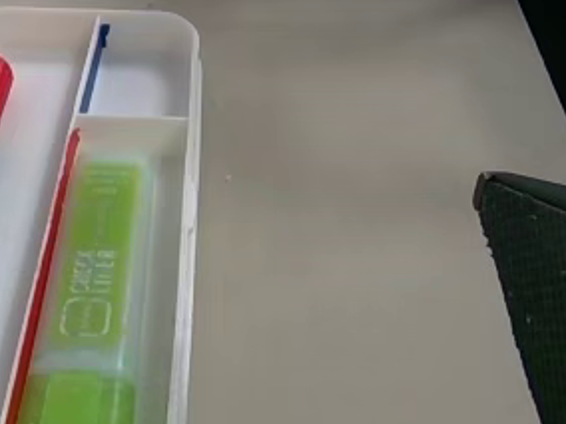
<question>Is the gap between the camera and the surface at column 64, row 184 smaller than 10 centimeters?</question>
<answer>no</answer>
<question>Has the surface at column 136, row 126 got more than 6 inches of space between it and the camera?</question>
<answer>yes</answer>
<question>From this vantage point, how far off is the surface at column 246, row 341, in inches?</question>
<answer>Estimated at 8.4 inches.</answer>
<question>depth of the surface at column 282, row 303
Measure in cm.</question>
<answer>It's about 22.1 centimeters away.</answer>
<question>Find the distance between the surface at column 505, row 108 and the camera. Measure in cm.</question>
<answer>The depth is 29.3 centimeters.</answer>
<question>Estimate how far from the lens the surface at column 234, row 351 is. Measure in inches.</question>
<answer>The surface at column 234, row 351 sits about 8.3 inches away.</answer>
